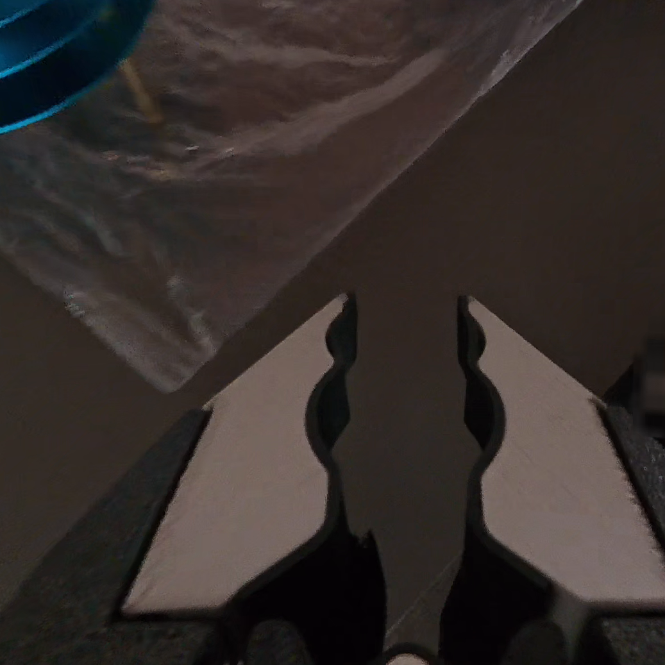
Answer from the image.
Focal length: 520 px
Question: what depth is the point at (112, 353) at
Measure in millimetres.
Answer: Its depth is about 191 millimetres.

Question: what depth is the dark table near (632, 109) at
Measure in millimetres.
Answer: Its depth is about 219 millimetres.

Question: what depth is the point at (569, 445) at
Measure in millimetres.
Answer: Its depth is about 80 millimetres.

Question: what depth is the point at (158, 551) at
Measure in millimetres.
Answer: Its depth is about 72 millimetres.

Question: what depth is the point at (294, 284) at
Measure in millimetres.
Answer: Its depth is about 198 millimetres.

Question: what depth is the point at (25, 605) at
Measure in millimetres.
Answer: Its depth is about 69 millimetres.

